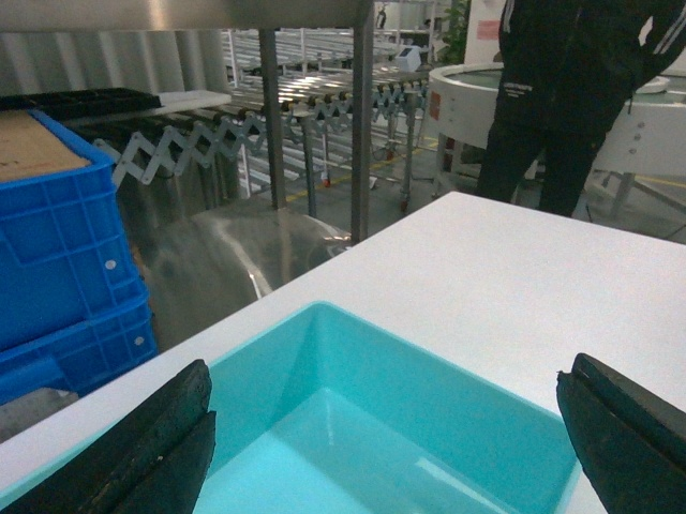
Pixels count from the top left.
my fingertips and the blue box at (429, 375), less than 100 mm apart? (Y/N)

N.

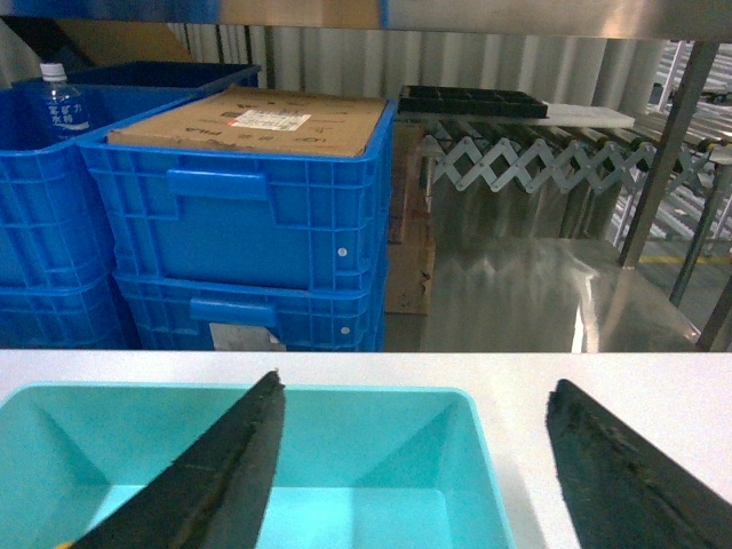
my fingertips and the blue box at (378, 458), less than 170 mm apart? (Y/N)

N.

